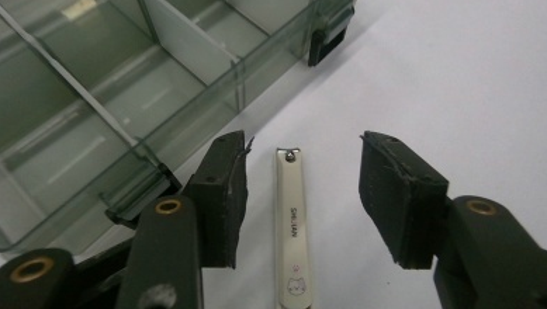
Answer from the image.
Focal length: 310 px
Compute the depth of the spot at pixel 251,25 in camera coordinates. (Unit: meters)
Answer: That's 0.176 meters.
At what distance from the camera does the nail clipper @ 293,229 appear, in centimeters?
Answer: Roughly 12.4 centimeters from the viewpoint.
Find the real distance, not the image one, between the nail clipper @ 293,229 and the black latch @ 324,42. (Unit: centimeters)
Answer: Just about 9.0 centimeters.
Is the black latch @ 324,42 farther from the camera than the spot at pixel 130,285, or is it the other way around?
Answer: The black latch @ 324,42 is farther.
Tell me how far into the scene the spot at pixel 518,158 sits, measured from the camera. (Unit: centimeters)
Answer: About 15.6 centimeters.
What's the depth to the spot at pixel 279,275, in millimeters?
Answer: Depth: 123 millimeters.
